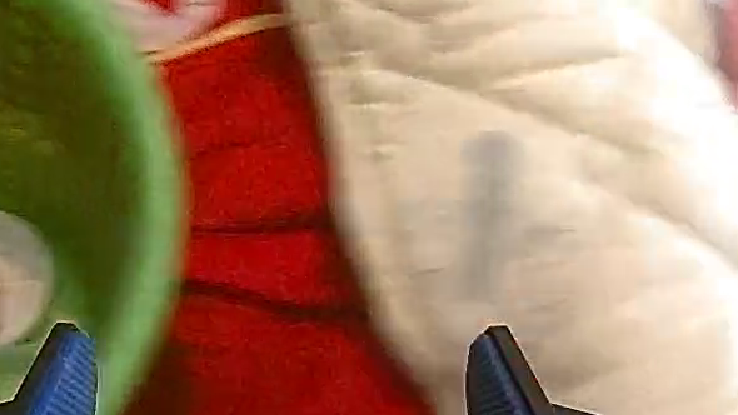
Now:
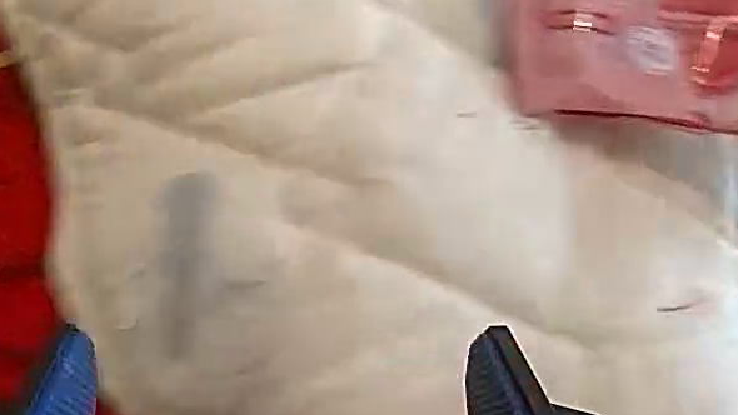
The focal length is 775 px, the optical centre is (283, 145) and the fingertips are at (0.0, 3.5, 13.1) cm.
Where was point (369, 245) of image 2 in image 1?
[645, 205]
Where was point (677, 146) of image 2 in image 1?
out of view
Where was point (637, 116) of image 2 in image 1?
out of view
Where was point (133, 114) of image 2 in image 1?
[423, 78]
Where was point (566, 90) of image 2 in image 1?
out of view
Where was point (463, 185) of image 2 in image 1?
[710, 163]
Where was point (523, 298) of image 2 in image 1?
out of view
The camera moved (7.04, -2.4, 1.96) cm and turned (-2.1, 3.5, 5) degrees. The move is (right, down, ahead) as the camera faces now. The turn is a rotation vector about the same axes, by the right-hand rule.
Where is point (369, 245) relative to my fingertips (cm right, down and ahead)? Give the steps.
Match in image 1: (645, 205)
Lens distortion: too large to triangulate
Depth by eye ≈ 19.2 cm
Right of the camera = (x - centre x) × depth / focal length = (369 - 283) × 19.2 / 775 = 2.1 cm
Down from the camera = (y - centre y) × depth / focal length = (245 - 145) × 19.2 / 775 = 2.5 cm
From the fingertips = (right, down, depth) - fingertips = (2.1, 2.5, 19.2) - (0.0, 3.5, 13.1) = (2.1, -1.0, 6.1) cm
Is that point where the fingertips would close? no
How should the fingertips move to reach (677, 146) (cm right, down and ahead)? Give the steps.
Match in image 1: out of view, so can't triangulate
Depth by eye ≈ 24.2 cm
Right of the camera ≈ 13.6 cm
Down from the camera ≈ 0.0 cm
From the fingertips = (right, down, depth) - fingertips = (13.6, 0.0, 24.2) - (0.0, 3.5, 13.1) = (13.6, -3.5, 11.1) cm
Is that point where the fingertips would close? no
